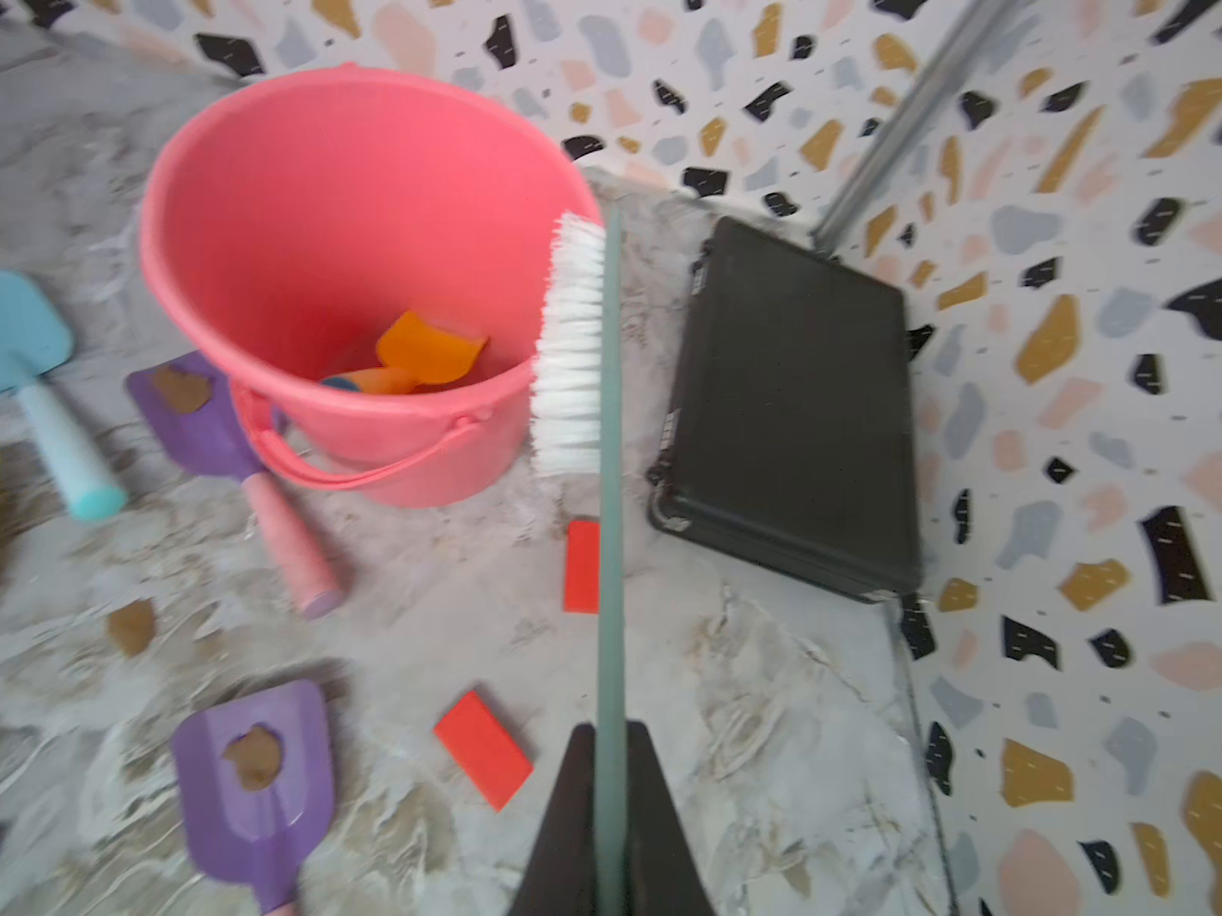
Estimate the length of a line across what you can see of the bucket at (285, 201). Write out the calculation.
True span ≈ 22.8 cm
Edge pixels: (366, 495), (376, 69)
Apparent span = √((376 - 366)² + (495 - 69)²) = 426 px
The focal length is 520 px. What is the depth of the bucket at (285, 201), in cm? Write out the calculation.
Depth = focal length × true span / apparent span = 520 × 22.8 / 426 = 27.8 cm
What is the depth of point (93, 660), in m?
0.29
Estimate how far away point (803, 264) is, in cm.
49.3
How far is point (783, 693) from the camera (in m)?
0.39
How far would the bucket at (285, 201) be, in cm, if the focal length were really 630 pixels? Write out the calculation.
Depth = focal length × true span / apparent span = 630 × 22.8 / 426 = 33.7 cm
